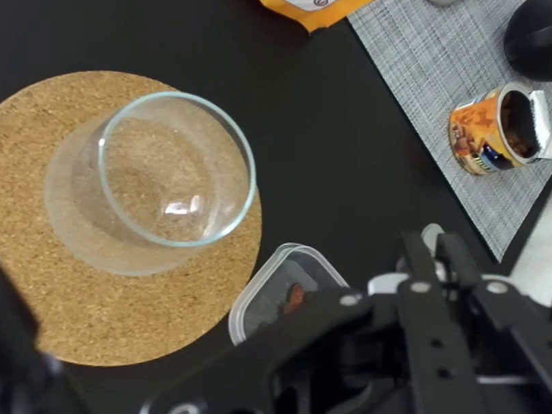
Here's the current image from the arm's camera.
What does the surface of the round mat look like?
It is tan with a fine, speckled, grainy texture.
Point column 417, row 361 vs point column 404, row 56: is the first one farther from the camera? (yes/no)
No
Which of the grey mat at column 428, row 54 and the plastic tub at column 305, row 268 is at the front, depth-wise? Reply in plain English.
The closer one is the plastic tub.
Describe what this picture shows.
A dark table seen from above holds a clear glass bowl on a round cork mat, a small clear plastic container, and an opened orange can on a woven grey mat, with black gripper parts in the foreground.
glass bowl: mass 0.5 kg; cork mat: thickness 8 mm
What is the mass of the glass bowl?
0.5 kg
Point column 214, row 113 or point column 160, row 43: which one is nearer the camera? Reply in plain English.
Point column 214, row 113 is closest.
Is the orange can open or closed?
The can is open, with its lid peeled back.
What depth does the camera see point column 227, row 363 at (mm)? Reply in plain English.
About 99 mm.
